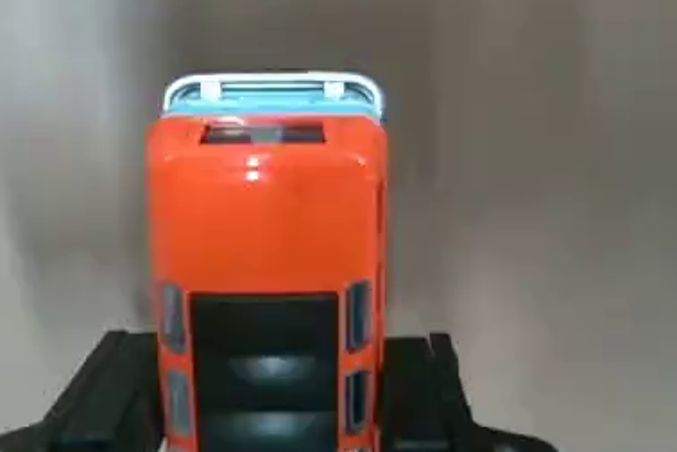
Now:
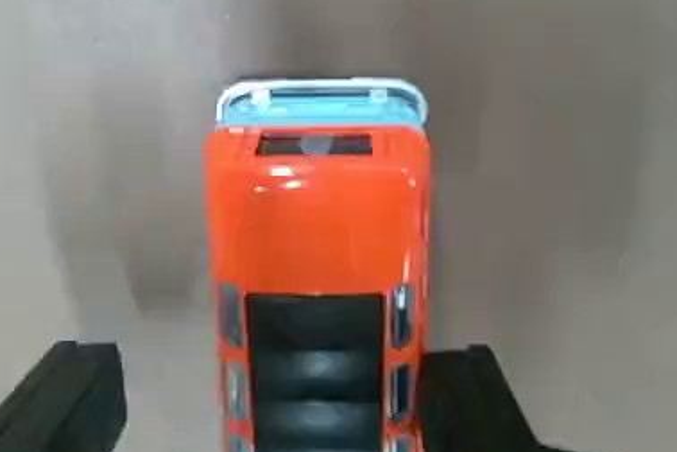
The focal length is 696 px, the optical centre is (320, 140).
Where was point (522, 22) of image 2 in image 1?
out of view
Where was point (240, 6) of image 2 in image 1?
out of view
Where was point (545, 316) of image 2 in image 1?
out of view
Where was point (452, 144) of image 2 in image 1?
out of view
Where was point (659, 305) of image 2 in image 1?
out of view
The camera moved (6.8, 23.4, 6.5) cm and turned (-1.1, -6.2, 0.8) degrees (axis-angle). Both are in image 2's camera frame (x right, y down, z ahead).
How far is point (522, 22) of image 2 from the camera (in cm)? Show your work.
In image 1: out of view, so can't triangulate
Estimated depth ≈ 17.1 cm
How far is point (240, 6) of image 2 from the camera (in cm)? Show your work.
In image 1: out of view, so can't triangulate
Estimated depth ≈ 16.8 cm
